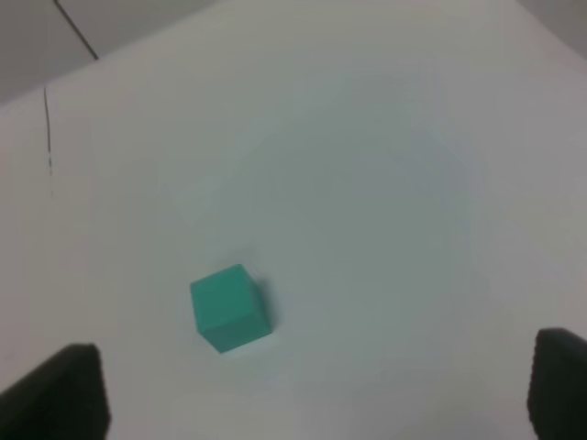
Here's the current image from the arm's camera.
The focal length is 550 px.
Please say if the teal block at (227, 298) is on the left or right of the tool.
Pretty sure it's left.
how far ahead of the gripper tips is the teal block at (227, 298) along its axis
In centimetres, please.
Looks like 23.8 centimetres.
